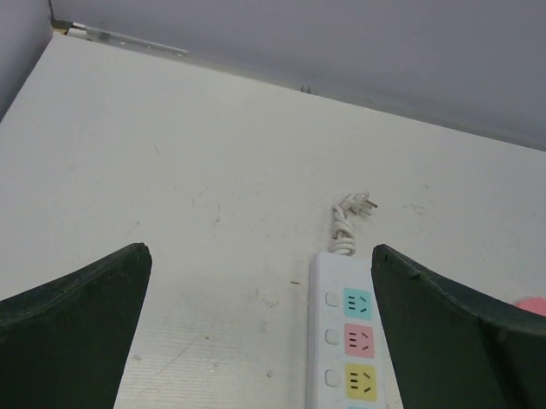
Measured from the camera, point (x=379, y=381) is 38.9 cm away.
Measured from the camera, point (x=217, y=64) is 66.2 cm away.
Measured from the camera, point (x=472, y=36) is 60.3 cm away.
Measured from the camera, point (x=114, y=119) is 52.1 cm away.
